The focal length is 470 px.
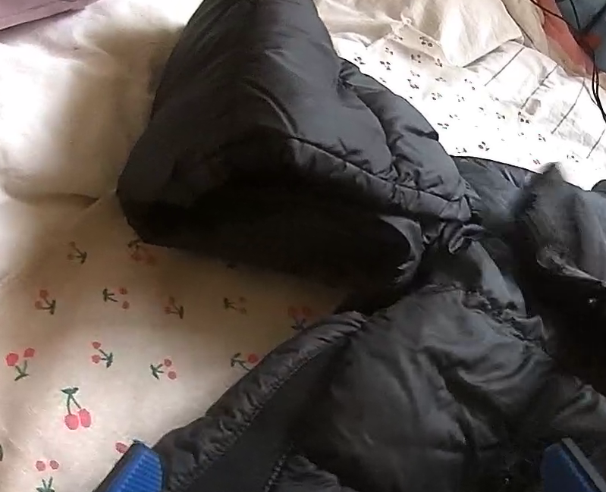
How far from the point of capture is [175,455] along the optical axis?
5.67 inches

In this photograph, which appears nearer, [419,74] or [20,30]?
[20,30]

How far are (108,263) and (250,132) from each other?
0.107 m

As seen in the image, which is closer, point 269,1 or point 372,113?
point 269,1

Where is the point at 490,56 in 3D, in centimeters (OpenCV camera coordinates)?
(25.4, -27.9, 58.6)

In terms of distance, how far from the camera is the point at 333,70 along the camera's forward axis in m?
0.225

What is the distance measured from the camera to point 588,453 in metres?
0.160

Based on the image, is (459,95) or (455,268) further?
(459,95)

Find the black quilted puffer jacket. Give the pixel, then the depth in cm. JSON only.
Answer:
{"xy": [410, 417], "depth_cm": 15.7}

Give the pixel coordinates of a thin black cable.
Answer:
[599, 67]

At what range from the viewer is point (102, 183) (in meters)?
0.231

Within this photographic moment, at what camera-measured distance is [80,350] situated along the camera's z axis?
0.185 m

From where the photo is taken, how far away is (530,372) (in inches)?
7.25

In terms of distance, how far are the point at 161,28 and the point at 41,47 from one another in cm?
8.2

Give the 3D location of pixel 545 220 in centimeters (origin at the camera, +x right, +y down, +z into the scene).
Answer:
(13.9, -1.8, 24.4)

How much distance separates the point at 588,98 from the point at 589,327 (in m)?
0.553

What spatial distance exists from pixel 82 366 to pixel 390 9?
21.86 inches

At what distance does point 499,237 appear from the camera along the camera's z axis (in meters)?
0.250

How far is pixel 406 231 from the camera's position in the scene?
8.68 inches
